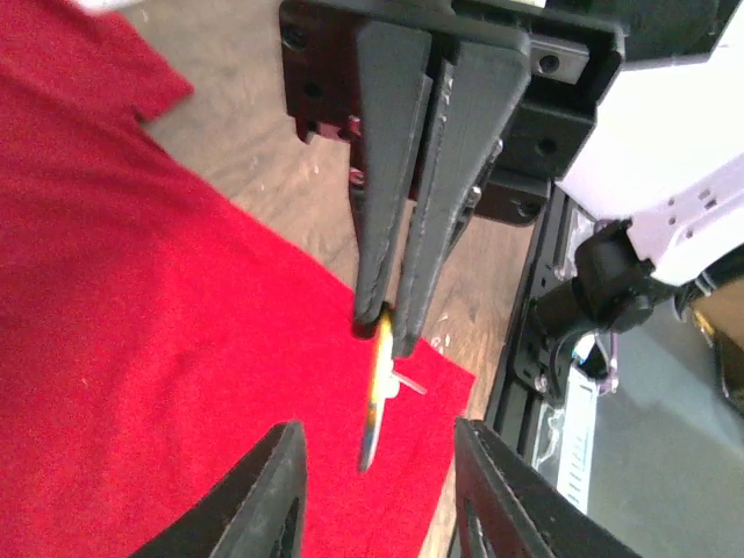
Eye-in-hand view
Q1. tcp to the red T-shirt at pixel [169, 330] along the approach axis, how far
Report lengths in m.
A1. Looking down the gripper's axis, the fingertips are behind the red T-shirt at pixel [169, 330] by 0.20 m.

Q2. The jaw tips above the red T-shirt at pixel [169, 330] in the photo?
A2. No.

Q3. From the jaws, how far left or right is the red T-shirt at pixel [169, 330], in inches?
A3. I need to move sideways to line up with the red T-shirt at pixel [169, 330], and the move is 6 in to the left.

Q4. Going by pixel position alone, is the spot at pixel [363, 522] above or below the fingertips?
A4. The spot at pixel [363, 522] appears below the fingertips in the photo.

